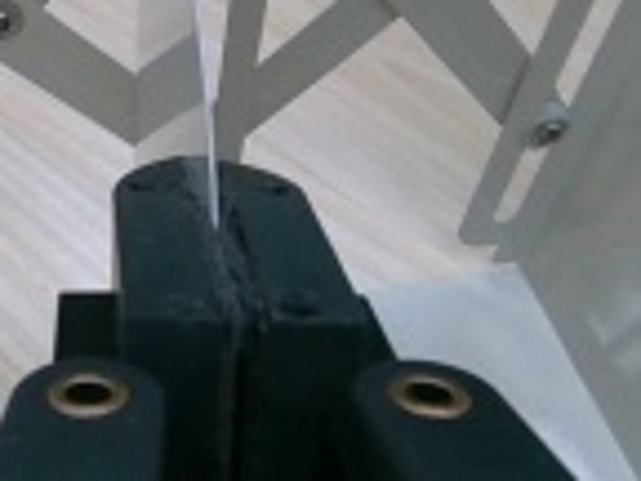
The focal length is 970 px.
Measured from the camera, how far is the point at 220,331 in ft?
0.253

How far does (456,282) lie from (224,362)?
0.657ft

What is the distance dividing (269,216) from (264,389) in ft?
0.075

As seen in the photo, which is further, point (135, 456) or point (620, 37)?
point (620, 37)

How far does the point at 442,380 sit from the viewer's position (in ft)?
0.246

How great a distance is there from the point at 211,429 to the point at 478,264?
207 millimetres

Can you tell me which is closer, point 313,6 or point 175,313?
point 175,313

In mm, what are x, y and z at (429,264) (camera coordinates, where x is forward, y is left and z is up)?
(277, -28, -6)

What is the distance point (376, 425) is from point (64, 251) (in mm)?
202

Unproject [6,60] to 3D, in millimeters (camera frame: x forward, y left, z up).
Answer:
(157, 53, 31)

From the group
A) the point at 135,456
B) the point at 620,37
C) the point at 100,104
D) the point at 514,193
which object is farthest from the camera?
the point at 514,193

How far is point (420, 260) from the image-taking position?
0.909 ft

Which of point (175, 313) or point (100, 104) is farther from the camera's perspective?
point (100, 104)

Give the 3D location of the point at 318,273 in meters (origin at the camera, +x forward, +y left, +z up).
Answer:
(0.084, 0.000, -0.003)

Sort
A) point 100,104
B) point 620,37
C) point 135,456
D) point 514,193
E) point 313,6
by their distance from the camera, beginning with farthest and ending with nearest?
1. point 313,6
2. point 514,193
3. point 620,37
4. point 100,104
5. point 135,456

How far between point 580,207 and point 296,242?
0.171 metres

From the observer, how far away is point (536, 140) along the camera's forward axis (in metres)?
0.235

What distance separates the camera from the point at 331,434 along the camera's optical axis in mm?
76

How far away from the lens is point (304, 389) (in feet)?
0.254

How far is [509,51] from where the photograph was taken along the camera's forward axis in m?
0.199

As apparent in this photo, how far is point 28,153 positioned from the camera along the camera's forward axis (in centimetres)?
27.5

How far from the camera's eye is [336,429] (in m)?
0.076
